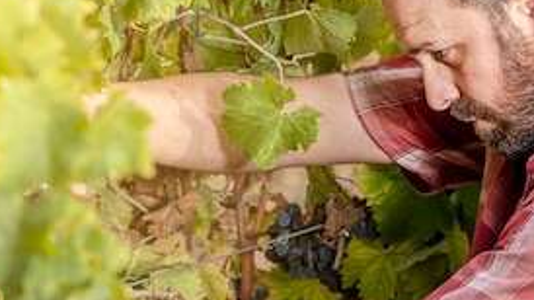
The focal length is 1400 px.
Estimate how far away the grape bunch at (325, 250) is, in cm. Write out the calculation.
Edge pixels: (270, 236), (375, 236)
True size ≈ 19.9 cm
Apparent size = 375 − 270 = 105 px
Depth = focal length × true size / apparent size = 1400 × 19.9 / 105 = 265.3 cm
